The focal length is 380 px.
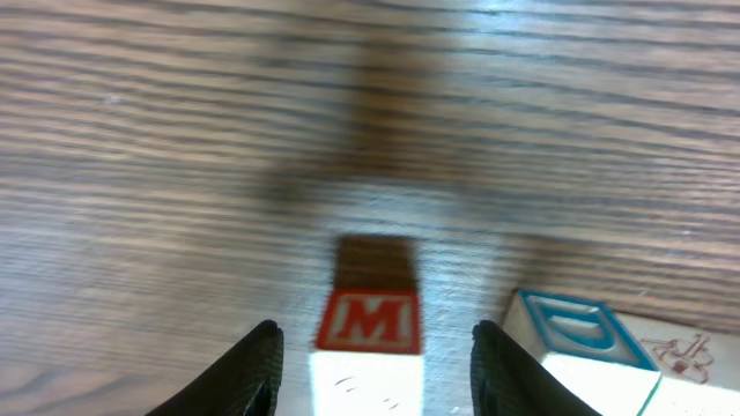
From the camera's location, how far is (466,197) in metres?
0.111

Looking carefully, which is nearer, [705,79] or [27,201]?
[705,79]

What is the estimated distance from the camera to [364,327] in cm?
10.7

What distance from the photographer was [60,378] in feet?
0.509

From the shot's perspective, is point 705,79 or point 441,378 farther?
point 441,378

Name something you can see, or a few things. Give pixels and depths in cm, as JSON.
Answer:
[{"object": "small wooden red-m block", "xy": [369, 321], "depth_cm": 10.9}]

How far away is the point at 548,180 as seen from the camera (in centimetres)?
10.7

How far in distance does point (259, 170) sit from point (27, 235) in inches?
3.57

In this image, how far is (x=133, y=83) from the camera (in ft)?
0.353

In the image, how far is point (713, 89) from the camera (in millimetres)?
95

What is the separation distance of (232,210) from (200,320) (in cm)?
4.8

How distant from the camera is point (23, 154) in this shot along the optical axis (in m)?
0.119

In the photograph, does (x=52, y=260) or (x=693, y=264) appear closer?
(x=693, y=264)

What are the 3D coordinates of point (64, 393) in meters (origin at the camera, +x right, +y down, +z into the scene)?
(-0.131, 0.079, 0.158)

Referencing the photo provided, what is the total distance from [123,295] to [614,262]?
168 millimetres

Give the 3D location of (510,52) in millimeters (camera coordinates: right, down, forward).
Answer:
(36, -40, 96)

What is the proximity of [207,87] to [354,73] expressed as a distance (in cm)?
4.2

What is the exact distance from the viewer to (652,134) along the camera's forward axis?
0.100 metres
